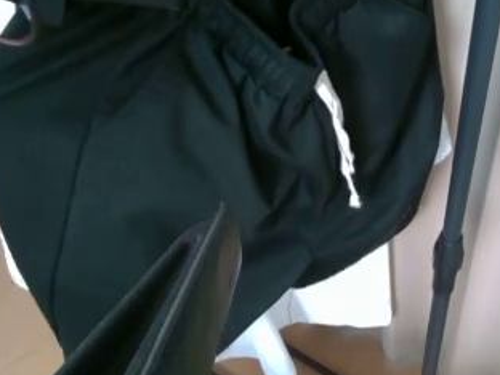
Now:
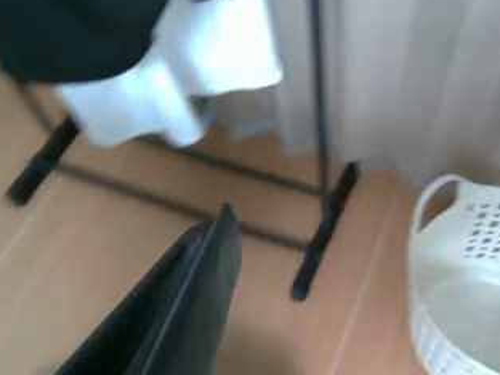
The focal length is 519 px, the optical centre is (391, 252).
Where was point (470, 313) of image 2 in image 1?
out of view
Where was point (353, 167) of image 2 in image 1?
out of view
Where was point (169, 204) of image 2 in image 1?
out of view
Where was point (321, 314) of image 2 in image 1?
out of view
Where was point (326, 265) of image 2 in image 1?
out of view
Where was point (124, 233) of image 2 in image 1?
out of view
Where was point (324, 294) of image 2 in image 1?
out of view
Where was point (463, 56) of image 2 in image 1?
out of view
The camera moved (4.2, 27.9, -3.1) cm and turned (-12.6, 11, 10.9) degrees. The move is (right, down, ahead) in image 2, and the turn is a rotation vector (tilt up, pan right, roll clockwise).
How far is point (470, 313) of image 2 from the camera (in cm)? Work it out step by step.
In image 1: out of view, so can't triangulate
Estimated depth ~ 120.0 cm
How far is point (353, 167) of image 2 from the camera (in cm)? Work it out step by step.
In image 1: out of view, so can't triangulate
Estimated depth ~ 134.4 cm
